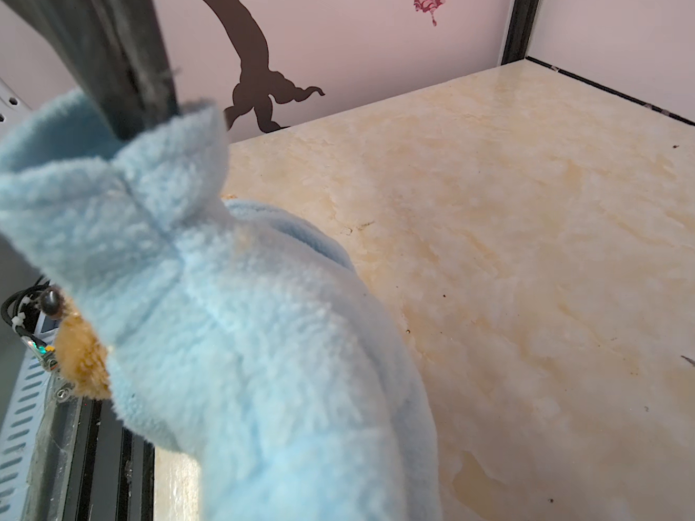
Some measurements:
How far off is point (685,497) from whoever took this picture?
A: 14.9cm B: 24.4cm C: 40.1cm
B
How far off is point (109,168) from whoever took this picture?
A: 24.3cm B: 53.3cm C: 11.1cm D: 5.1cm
D
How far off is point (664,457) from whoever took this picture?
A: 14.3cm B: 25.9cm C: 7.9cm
B
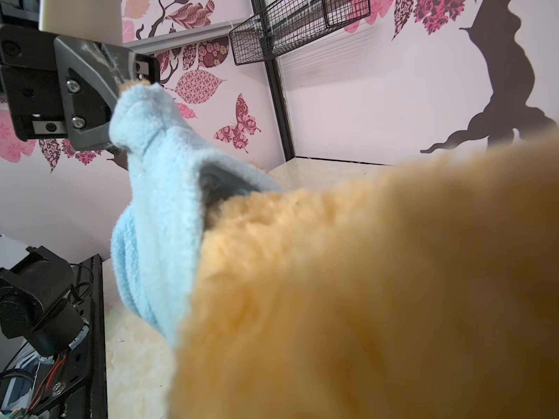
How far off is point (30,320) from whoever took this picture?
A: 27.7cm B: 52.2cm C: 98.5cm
A
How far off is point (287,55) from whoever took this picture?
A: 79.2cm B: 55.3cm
A
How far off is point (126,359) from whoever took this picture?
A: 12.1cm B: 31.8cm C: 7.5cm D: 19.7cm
B
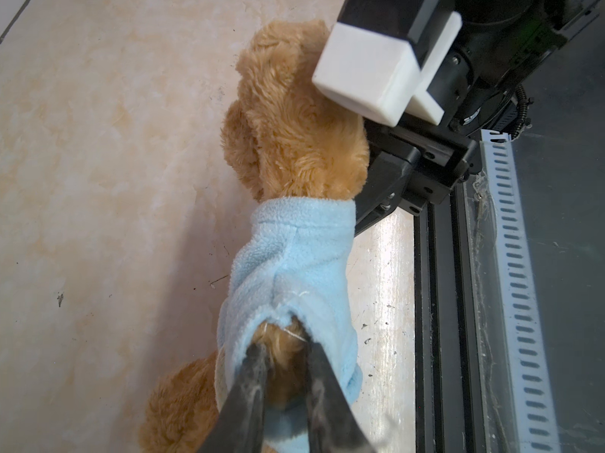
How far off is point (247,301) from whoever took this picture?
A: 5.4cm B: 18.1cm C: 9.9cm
C
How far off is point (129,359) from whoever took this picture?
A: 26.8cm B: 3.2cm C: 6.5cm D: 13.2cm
A
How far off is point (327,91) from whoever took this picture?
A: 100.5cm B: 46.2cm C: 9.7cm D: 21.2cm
C
